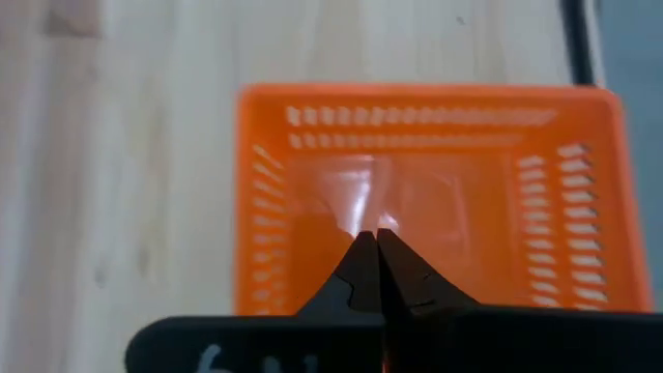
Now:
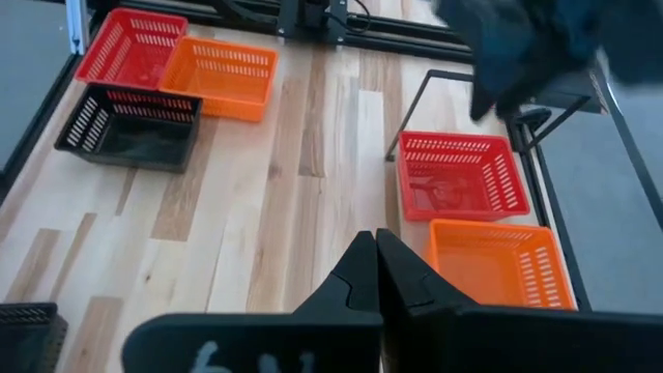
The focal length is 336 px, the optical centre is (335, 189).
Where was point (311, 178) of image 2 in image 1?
[75, 41]
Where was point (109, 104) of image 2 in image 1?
out of view
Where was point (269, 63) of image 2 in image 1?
out of view
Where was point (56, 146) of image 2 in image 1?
out of view
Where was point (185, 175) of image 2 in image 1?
out of view
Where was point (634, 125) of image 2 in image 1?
out of view
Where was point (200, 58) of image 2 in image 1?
out of view
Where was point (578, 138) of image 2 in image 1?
out of view
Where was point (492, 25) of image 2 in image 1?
moved
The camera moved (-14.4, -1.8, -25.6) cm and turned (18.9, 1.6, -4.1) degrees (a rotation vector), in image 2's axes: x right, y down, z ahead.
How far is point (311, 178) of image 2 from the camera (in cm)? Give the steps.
Match in image 1: (75, 41)
Lens distortion: small
Corrected for the turn = (75, 41) rotated by (-18.9, -1.6, 4.1) degrees = (91, 142)
Disparity in x = 91 - 311 = -220 px
Pixels from centre = 91 - 335 = -244 px
Depth = (focal length * move right - pixels from centre * move ahead) / disparity = (336 * (-14.4) - (-244) * (-25.6)) / (-220) = (-4838.4 - 6246.4) / (-220) = -11084.8 / (-220) = 50.4 cm
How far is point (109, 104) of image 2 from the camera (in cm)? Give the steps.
Match in image 1: out of view, so can't triangulate
Depth ~ 49.4 cm
